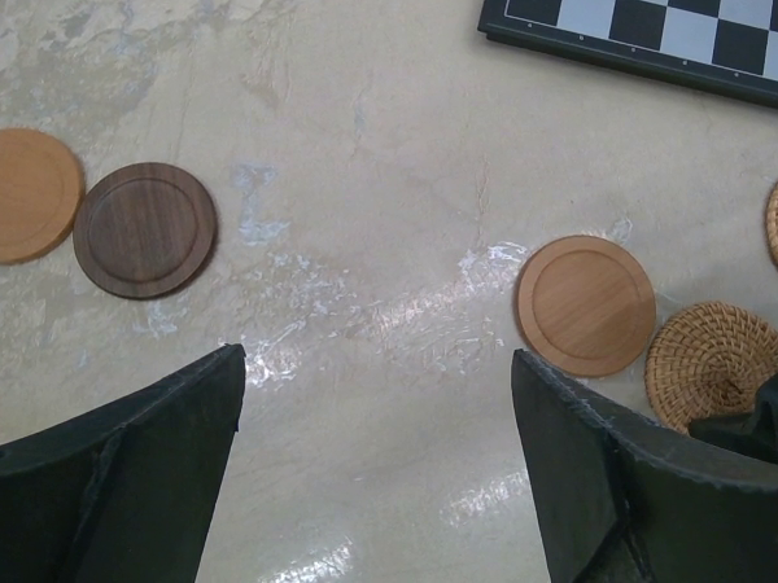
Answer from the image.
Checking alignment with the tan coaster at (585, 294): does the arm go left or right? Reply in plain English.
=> To bring the tool in line with the tan coaster at (585, 294), nudge it right.
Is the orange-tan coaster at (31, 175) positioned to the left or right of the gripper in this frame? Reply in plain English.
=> To bring the tool in line with the orange-tan coaster at (31, 175), nudge it left.
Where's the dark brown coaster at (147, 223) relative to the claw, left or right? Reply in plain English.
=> Aligning the TCP with the dark brown coaster at (147, 223) requires a shift to the left.
